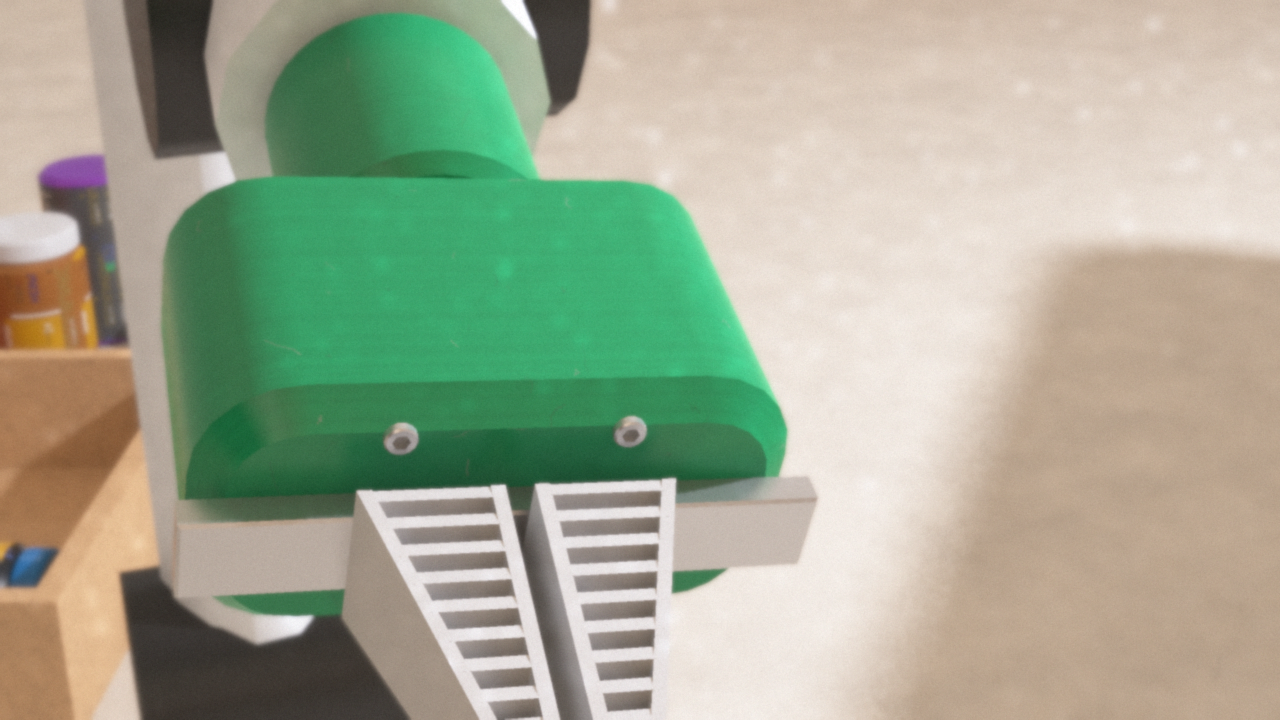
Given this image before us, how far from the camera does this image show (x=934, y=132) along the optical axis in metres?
1.804

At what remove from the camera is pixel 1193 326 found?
1.344m

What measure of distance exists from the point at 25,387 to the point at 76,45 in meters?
1.161

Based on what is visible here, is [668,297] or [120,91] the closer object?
[668,297]

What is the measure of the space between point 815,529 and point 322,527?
820 mm

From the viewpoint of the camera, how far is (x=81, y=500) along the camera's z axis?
112.5 cm

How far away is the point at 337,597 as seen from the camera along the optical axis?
0.292 metres

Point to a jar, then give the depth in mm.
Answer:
[44, 285], 1224 mm

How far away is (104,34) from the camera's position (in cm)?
58.2

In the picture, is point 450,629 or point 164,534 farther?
point 164,534

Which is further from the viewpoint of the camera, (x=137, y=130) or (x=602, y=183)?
(x=137, y=130)

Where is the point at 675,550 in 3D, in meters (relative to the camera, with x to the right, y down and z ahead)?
(0.005, 0.029, 0.296)

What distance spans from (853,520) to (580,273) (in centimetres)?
80.0

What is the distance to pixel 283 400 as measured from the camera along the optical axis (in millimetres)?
271

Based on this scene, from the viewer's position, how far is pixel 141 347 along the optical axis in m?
0.619

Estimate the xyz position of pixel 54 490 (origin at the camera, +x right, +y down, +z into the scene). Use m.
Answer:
(-0.344, 0.077, 1.138)

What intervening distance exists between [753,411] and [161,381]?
36.6 cm

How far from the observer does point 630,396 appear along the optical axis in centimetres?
28.5
